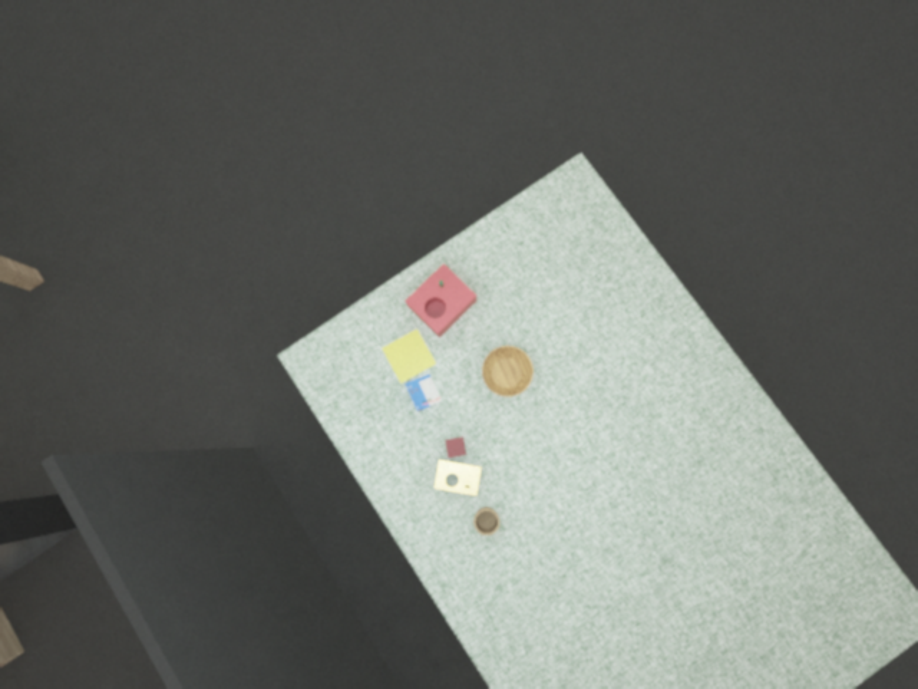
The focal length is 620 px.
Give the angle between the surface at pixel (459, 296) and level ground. Approximately 1°
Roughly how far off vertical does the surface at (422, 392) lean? Approximately 65°
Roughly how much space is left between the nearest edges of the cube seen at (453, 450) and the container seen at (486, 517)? Approximately 100 millimetres
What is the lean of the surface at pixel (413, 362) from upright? Approximately 90°
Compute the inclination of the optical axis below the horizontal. Approximately 81°
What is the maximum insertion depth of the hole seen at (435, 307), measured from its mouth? Approximately 38 millimetres
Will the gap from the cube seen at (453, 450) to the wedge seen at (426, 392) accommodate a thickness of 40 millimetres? Yes
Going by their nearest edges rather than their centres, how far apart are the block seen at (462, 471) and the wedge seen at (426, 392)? Approximately 99 millimetres
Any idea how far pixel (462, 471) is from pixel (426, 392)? Approximately 163 millimetres
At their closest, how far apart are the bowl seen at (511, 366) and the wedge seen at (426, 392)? Approximately 93 millimetres
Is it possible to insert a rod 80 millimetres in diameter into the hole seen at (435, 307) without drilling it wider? No
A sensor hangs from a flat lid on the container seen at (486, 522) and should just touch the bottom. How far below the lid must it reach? Approximately 43 millimetres
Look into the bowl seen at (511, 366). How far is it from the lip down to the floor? Approximately 32 millimetres
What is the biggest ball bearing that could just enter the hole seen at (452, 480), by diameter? Approximately 26 millimetres
